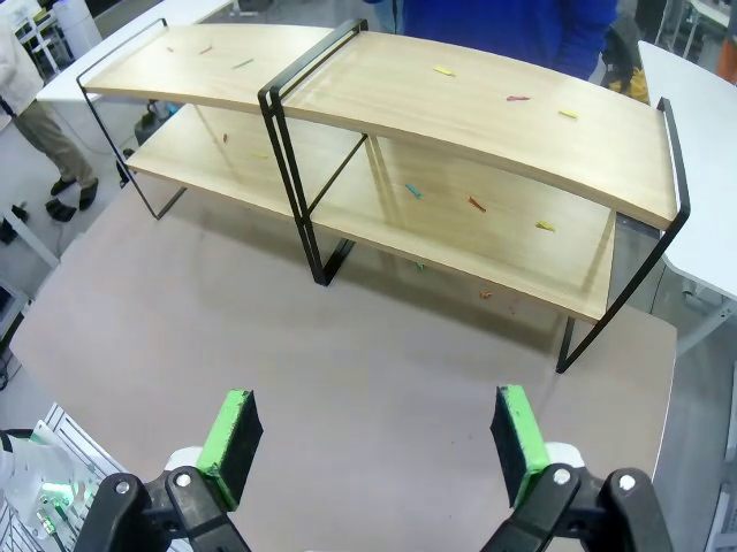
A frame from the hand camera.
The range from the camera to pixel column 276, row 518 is 19.5 inches.
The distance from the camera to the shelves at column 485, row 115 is 14.5 inches.
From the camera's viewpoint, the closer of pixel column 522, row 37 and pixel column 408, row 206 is pixel column 408, row 206.
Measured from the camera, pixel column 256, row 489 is 20.4 inches away.
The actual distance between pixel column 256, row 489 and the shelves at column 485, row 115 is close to 21.4 inches.
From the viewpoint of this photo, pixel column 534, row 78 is 15.9 inches away.
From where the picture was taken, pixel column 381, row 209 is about 21.7 inches away.
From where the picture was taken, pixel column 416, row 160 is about 23.7 inches away.
